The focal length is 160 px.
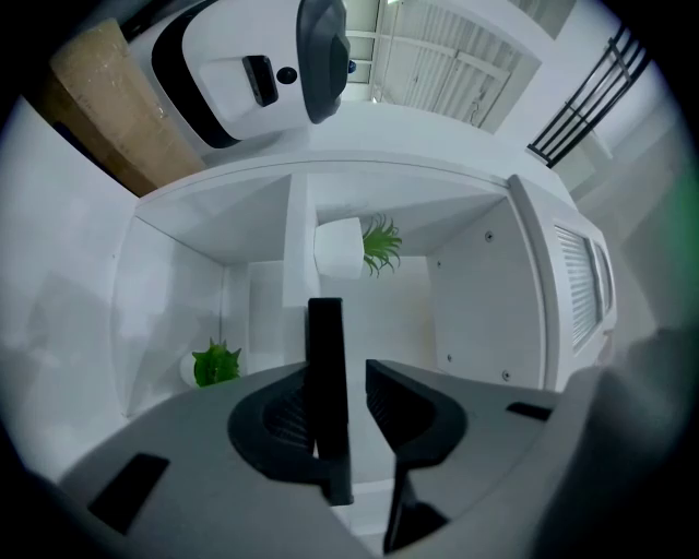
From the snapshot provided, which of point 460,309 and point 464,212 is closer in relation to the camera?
point 464,212

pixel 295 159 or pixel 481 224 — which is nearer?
pixel 295 159

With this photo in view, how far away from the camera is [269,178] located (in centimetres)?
12.5

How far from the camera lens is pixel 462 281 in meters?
0.242

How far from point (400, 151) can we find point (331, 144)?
29.4cm

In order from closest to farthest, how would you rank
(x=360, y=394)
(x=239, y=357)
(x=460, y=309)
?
1. (x=460, y=309)
2. (x=239, y=357)
3. (x=360, y=394)

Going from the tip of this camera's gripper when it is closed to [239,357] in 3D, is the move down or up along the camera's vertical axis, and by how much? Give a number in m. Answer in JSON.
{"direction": "down", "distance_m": 0.108}

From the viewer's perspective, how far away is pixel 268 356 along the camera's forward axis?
37.0cm

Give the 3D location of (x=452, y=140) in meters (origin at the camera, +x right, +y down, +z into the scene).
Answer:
(0.593, -0.796, 0.676)

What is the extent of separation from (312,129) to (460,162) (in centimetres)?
72.5

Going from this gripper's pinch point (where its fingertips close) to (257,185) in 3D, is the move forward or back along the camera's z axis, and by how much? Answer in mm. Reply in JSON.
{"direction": "forward", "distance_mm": 20}

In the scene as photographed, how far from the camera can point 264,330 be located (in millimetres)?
384

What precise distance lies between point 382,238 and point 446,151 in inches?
34.55

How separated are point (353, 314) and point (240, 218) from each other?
0.310m

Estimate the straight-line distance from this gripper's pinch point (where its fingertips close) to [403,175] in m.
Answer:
0.157

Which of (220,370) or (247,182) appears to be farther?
(220,370)

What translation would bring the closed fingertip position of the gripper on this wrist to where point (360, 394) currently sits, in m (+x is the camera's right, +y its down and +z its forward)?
(0.021, 0.220, 0.233)

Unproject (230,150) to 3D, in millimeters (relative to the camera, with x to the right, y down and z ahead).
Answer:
(-556, -613, 557)

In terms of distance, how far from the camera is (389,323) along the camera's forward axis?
1.301 feet

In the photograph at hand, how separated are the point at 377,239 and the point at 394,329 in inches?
11.57

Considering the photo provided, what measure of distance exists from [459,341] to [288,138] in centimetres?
93.8

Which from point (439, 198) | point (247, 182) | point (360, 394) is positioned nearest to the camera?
point (247, 182)

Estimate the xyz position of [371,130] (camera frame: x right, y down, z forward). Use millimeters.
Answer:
(112, -719, 628)

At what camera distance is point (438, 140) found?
2.146ft

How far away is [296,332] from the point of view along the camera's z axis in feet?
0.313

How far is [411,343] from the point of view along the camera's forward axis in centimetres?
38.7

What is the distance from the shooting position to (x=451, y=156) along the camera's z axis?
0.614m
